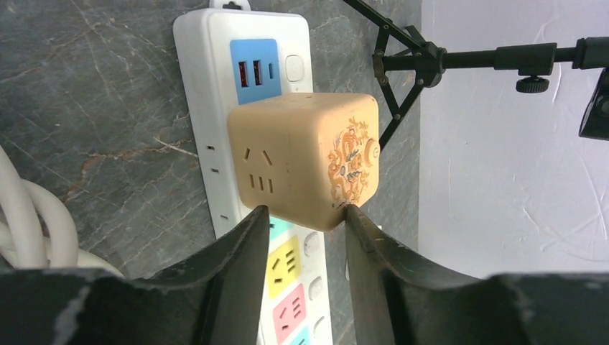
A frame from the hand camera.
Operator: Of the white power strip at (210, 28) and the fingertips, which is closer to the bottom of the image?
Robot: The fingertips are nearer the bottom of the image than the white power strip at (210, 28).
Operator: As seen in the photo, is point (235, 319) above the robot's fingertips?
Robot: No.
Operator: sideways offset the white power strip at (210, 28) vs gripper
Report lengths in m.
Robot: 0.043 m left to line up with the white power strip at (210, 28).
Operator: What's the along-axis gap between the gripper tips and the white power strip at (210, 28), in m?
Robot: Approximately 0.061 m.
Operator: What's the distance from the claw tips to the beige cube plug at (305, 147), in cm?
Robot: 3.8 cm in a straight line.
